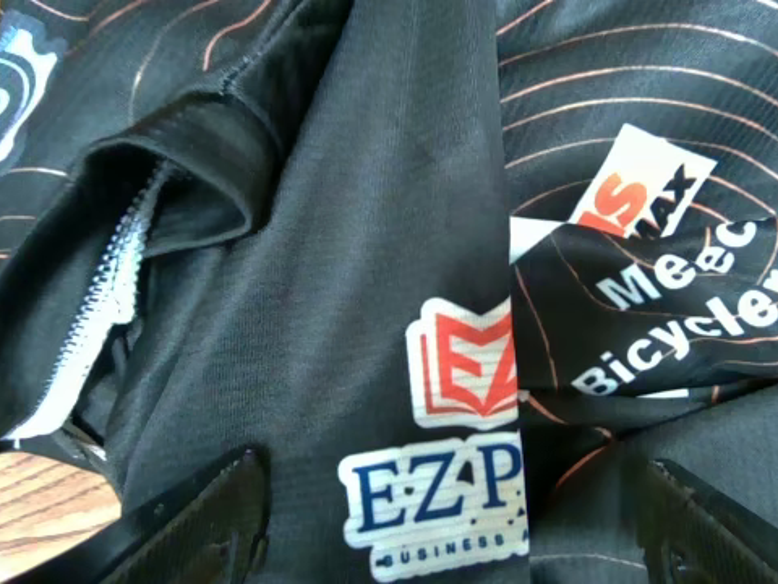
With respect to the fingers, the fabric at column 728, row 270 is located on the right.
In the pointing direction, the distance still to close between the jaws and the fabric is 23 mm.
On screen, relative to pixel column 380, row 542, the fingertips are higher.
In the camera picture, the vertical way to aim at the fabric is up.
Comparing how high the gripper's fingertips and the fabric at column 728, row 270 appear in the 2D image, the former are lower.
